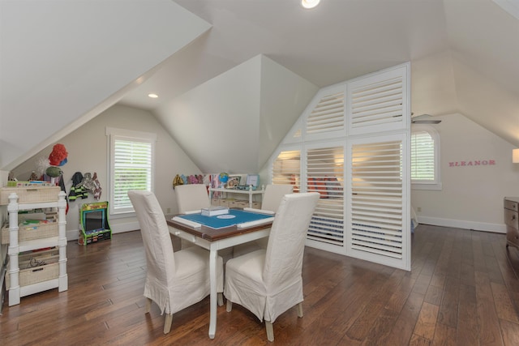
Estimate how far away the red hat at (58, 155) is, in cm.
330.1
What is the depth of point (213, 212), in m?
2.266
